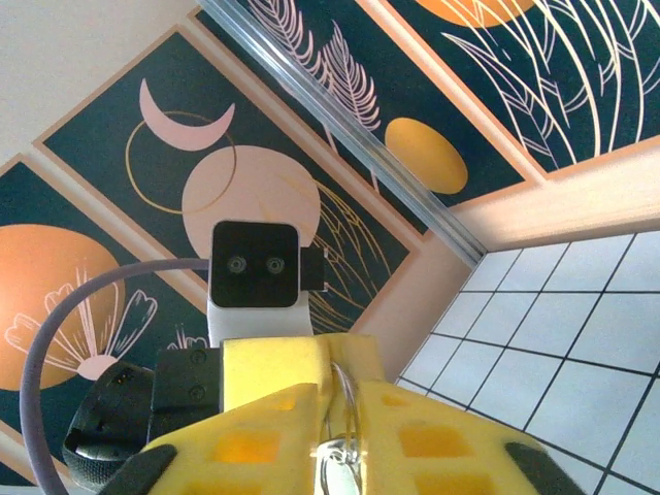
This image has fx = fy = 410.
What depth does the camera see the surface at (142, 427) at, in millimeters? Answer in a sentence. The z-distance from the camera to the surface at (142, 427) is 211 mm.
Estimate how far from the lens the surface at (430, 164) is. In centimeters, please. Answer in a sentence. The surface at (430, 164) appears at a camera distance of 74.7 cm.
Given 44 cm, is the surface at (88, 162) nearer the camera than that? no
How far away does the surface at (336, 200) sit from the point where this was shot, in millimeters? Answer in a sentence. In this image, the depth of the surface at (336, 200) is roughly 799 mm.
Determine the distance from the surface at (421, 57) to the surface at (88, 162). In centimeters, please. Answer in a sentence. The actual distance between the surface at (421, 57) and the surface at (88, 162) is close to 55.9 cm.
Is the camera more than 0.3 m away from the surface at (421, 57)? yes
